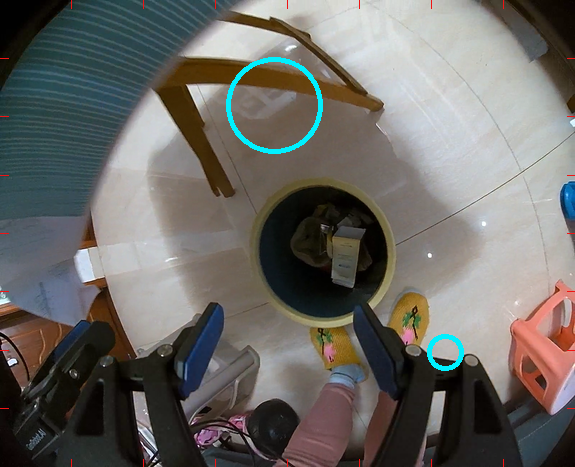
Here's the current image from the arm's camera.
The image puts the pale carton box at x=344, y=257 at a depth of 40.2 cm.
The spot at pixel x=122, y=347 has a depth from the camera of 124.2 cm.
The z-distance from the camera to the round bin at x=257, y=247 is 37.3 cm.
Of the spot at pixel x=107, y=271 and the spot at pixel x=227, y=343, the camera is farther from the spot at pixel x=107, y=271.
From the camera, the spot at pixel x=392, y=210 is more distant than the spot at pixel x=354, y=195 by 19.1 cm.
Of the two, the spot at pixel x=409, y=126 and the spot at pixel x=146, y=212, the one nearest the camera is the spot at pixel x=409, y=126.
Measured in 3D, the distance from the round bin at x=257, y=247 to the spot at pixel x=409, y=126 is 47.5 cm.
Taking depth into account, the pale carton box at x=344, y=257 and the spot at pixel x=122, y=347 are 182.8 cm apart.
